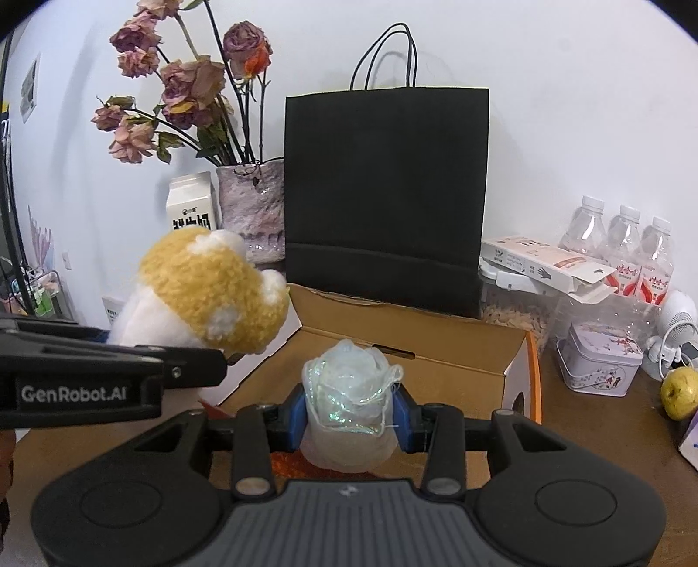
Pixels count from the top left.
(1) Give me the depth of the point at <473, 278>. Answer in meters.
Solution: Looks like 0.344 meters.
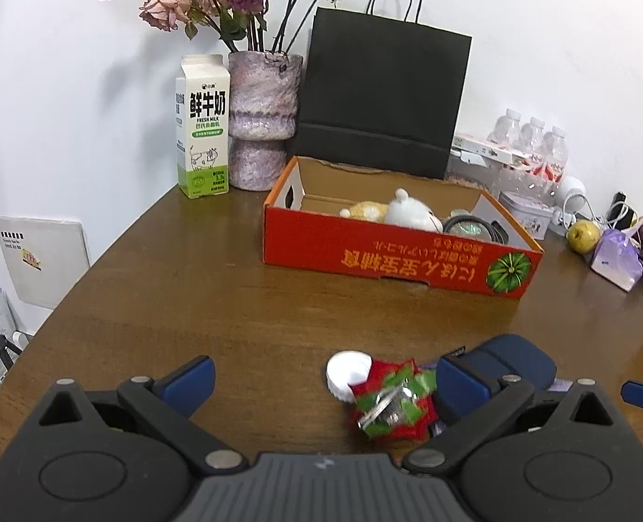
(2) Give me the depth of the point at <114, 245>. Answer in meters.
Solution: Looks like 0.388 meters.
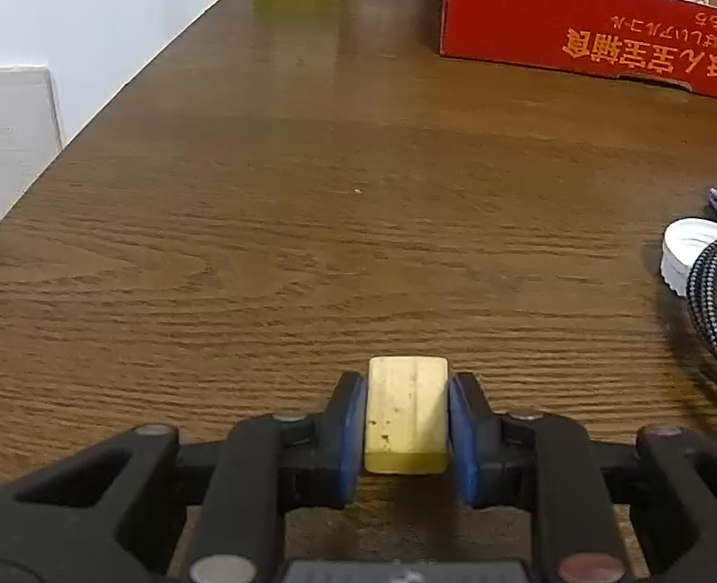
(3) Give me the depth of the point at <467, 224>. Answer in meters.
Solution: Looks like 0.263 meters.
